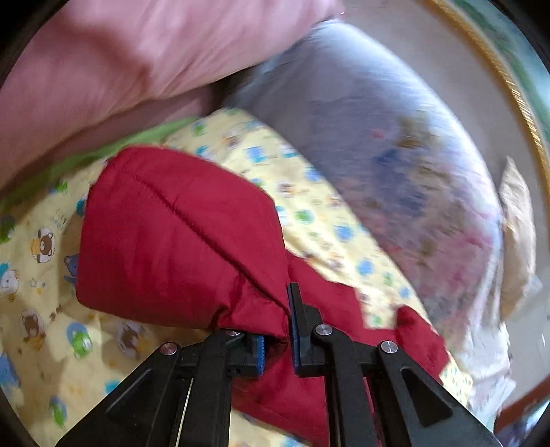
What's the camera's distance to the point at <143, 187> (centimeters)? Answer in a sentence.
Seen from the camera, the point at <143, 187> lies at a depth of 10.1 cm.
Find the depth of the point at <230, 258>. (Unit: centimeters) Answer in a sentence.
Relative to the camera, the point at <230, 258> sits at a depth of 10.5 cm.
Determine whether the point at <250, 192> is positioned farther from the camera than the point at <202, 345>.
Yes.
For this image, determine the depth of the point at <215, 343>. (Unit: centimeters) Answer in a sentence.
In camera coordinates, the point at <215, 343> has a depth of 6.9 cm.
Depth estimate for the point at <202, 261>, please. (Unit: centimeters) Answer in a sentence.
The camera sees the point at <202, 261> at a depth of 9.9 cm.
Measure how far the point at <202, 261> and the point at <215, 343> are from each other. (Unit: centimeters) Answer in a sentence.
A string stretched from the point at <202, 261> to the point at <215, 343> would measure 4.2 cm.
